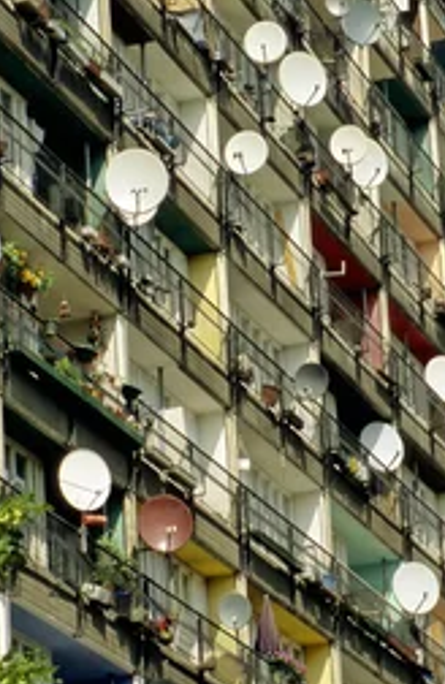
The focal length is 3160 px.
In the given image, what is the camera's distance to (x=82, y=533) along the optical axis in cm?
4394

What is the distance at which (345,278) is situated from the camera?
60.2 meters

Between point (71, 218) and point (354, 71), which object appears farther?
point (354, 71)

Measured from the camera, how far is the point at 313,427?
181 feet

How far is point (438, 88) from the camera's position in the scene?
69126mm

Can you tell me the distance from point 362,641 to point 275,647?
493 cm

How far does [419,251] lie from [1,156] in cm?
2393

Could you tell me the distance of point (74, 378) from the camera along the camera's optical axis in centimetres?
4443

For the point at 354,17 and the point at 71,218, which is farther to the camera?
the point at 354,17

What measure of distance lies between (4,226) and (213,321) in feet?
27.5

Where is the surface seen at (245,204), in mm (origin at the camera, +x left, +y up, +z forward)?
(-401, 2383, 55012)

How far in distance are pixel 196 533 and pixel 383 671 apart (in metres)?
8.68

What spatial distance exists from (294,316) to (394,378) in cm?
552

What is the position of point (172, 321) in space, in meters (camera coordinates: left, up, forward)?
(0.79, 0.32, 49.72)

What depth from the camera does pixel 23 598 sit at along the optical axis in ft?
136

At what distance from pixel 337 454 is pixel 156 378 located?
23.2 feet

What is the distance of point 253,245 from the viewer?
5502cm

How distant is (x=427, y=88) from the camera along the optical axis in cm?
6807

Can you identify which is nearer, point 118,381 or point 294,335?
point 118,381

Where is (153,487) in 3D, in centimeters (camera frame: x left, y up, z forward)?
(103, -215, 4710)

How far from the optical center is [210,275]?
52.3 m
